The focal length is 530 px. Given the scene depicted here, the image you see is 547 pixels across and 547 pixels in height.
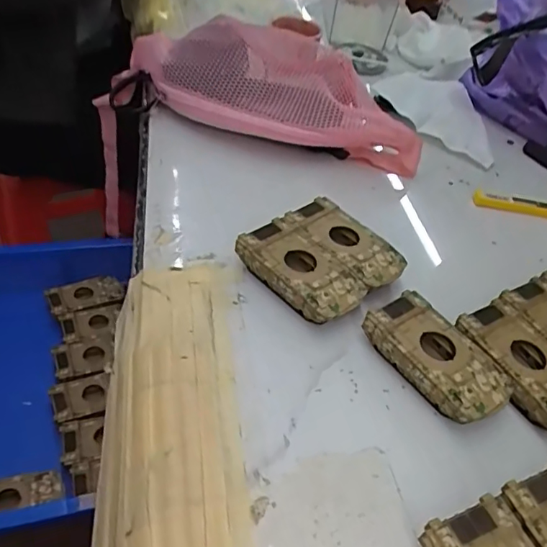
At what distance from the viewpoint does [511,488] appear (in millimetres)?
283

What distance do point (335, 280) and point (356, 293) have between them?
18 millimetres

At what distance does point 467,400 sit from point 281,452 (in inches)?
4.67

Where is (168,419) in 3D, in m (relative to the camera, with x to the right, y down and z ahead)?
(-0.060, 0.084, 0.302)

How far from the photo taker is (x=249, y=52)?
539 millimetres

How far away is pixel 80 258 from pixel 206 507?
0.520 m

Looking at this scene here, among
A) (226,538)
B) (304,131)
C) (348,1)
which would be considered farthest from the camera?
(348,1)

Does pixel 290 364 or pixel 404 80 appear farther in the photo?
pixel 404 80

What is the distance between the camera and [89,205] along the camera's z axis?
4.081 feet

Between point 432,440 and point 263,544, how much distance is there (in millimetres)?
123

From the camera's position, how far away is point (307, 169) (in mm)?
545

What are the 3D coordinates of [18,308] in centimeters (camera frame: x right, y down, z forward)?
(-33.8, 4.6, 70.1)

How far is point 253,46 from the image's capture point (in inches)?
21.21

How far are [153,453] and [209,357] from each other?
0.240 ft

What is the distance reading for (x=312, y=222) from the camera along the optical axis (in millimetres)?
426

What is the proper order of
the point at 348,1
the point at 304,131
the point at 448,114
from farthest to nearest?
the point at 348,1 > the point at 448,114 > the point at 304,131

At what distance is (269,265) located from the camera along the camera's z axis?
1.257 feet

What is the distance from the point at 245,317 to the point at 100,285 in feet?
1.365

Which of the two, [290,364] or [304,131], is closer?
[290,364]

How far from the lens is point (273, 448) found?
308 millimetres

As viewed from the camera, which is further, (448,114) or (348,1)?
(348,1)

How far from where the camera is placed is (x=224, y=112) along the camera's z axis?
1.659ft

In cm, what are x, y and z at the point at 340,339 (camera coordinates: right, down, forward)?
(4.7, 4.7, 37.4)
